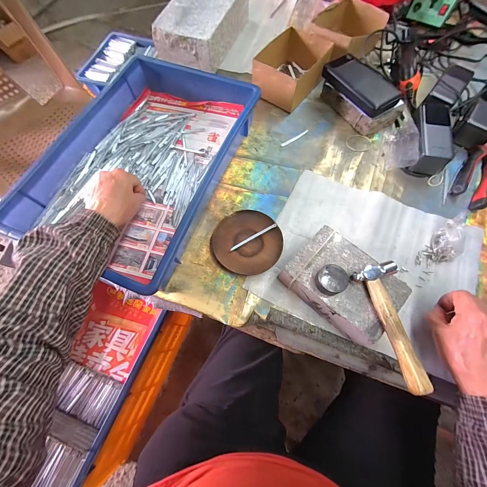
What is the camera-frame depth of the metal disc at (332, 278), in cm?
31.7
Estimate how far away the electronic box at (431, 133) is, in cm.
46.6
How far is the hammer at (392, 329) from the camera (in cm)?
29.6
